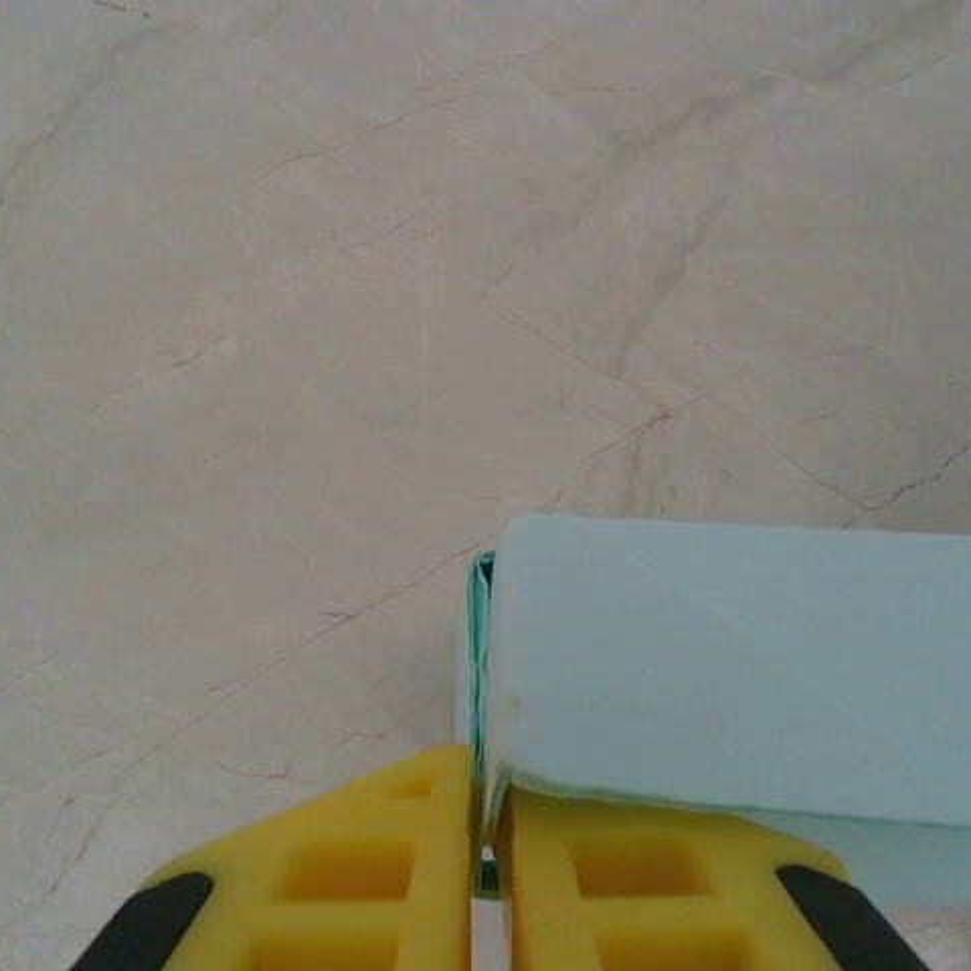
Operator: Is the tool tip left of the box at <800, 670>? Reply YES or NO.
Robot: YES
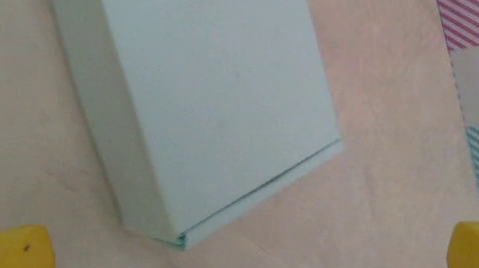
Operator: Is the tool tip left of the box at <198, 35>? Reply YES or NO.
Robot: NO
